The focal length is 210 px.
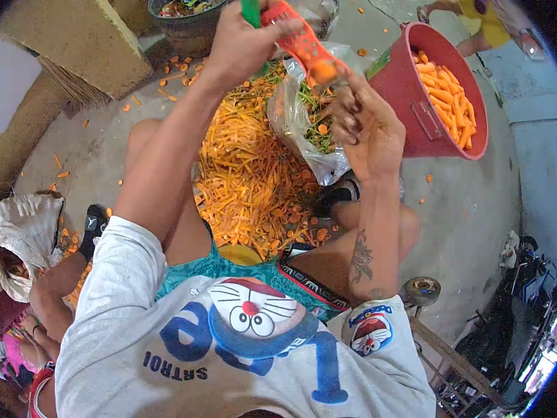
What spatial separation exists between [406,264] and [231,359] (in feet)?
3.897

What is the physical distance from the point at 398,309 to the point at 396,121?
0.284 meters

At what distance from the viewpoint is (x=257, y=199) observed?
0.811 metres

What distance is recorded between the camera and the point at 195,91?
0.633 feet

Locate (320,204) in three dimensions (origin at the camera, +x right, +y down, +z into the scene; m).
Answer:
(0.173, -0.019, 0.876)

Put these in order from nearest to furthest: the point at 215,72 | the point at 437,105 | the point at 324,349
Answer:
the point at 215,72
the point at 324,349
the point at 437,105

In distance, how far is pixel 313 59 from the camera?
213 millimetres

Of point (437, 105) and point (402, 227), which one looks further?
point (437, 105)

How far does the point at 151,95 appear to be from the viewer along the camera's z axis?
0.686 metres

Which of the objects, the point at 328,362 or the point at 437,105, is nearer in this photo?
the point at 328,362

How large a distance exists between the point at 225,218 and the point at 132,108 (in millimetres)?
629

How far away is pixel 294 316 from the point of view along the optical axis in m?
0.275

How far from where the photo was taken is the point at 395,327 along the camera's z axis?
251 millimetres

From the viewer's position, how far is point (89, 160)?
25.95 inches

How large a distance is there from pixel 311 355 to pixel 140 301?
8.04 inches

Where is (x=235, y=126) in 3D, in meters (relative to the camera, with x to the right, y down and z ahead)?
(-0.147, -0.292, 0.702)

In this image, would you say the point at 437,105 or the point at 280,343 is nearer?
the point at 280,343

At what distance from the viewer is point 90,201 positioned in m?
0.668

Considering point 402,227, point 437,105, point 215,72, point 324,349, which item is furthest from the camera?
point 437,105

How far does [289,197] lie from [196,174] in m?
0.374

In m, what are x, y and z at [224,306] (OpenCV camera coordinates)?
(-0.067, 0.122, 0.242)

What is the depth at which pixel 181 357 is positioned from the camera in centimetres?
15.4

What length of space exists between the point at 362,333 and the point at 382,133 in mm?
277
